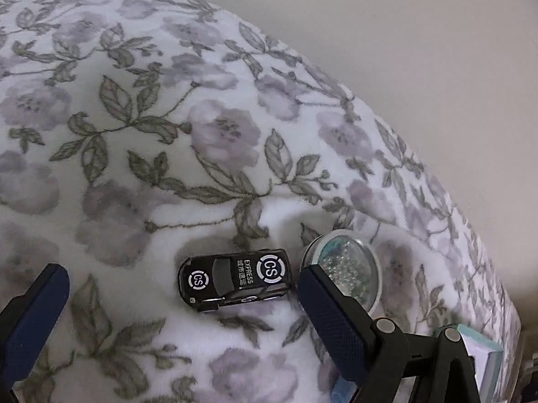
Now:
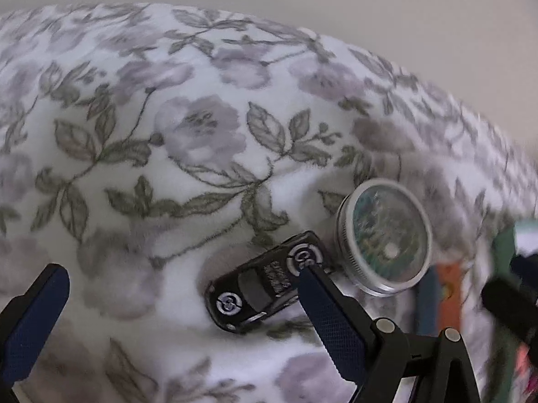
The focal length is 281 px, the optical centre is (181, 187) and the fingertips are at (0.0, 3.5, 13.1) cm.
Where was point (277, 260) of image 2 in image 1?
[249, 259]
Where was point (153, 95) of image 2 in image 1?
[196, 90]
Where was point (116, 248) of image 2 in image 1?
[120, 202]
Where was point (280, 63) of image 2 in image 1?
[312, 107]
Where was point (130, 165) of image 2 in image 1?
[156, 139]
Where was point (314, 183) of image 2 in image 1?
[300, 214]
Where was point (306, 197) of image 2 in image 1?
[289, 223]
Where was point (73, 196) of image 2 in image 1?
[98, 145]
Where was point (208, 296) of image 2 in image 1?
[183, 268]
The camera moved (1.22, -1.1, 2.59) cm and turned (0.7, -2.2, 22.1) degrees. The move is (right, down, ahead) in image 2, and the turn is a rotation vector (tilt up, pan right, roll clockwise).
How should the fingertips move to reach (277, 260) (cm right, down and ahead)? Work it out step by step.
Match in image 1: (249, 259)
Lens distortion: too large to triangulate
Depth ≈ 12.8 cm
Right of the camera ≈ 4.6 cm
Down from the camera ≈ 3.6 cm
Offset = (right, down, depth) - fingertips = (4.6, 3.6, 12.8) - (0.0, 3.5, 13.1) = (4.6, 0.1, -0.3) cm
Between the fingers? maybe
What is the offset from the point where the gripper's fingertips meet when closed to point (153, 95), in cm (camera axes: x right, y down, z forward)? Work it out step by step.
Match in image 1: (196, 90)
Lens distortion: small
Without the rotation = (196, 90) rotated by (-0.7, 2.2, -22.1) degrees = (170, 93)
Disparity in x = 170 - 153 = 17 px
Pixels from centre = 170 - 181 = -11 px
Depth = (focal length × move right - pixels from centre × move ahead) / disparity = (281 × 1.22 - (-11) × 2.59) / 17 = (342.82 - (-28.49)) / 17 = 371.31 / 17 = 21.8 cm
Right of the camera ≈ -2.3 cm
Down from the camera ≈ -7.5 cm
Offset = (right, down, depth) - fingertips = (-2.3, -7.5, 21.8) - (0.0, 3.5, 13.1) = (-2.3, -11.0, 8.7) cm
Between the fingers? no
